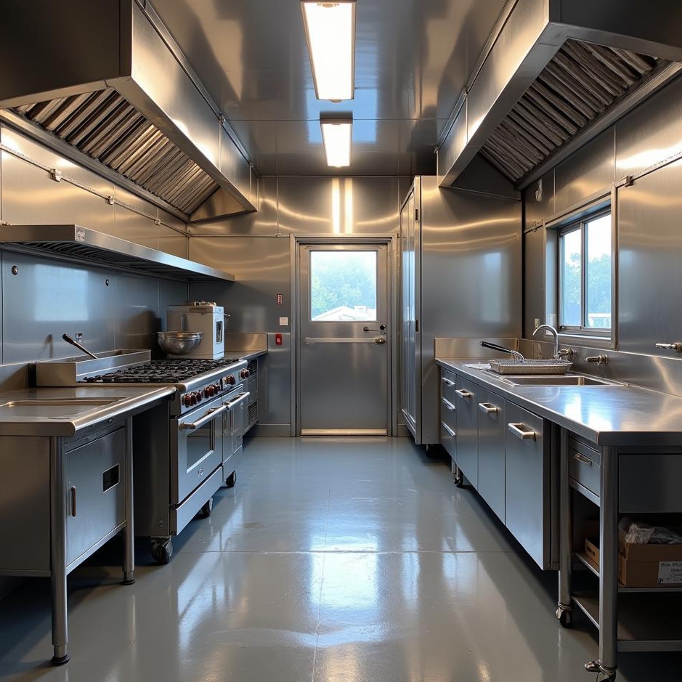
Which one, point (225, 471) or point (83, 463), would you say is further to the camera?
point (225, 471)

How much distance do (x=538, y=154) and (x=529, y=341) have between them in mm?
1442

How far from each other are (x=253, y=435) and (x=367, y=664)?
398 cm

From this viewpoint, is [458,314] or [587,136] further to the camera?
[458,314]

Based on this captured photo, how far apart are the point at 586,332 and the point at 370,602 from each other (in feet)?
7.34

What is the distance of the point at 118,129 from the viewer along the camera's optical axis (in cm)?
329

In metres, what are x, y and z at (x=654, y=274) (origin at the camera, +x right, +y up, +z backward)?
(1.51, 0.32, -2.66)

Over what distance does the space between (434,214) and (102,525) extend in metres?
3.49

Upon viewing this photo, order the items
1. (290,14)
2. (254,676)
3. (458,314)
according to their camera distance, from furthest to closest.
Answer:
1. (458,314)
2. (290,14)
3. (254,676)

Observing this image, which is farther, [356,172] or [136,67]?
[356,172]

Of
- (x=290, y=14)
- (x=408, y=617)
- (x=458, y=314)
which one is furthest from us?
(x=458, y=314)

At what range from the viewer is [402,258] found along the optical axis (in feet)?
18.4

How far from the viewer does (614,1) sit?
2195 millimetres

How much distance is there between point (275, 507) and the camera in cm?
362

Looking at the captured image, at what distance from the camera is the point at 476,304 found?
474 cm

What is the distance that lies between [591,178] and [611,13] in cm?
127

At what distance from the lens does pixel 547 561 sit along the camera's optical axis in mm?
2231

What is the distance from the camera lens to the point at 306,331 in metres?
5.86

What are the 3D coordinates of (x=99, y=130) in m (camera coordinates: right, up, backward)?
(-1.38, 1.21, -3.17)

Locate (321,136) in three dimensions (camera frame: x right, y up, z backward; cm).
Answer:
(-16, 171, -463)

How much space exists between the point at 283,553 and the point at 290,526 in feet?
1.21

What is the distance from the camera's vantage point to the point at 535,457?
231 cm

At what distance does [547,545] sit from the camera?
223cm
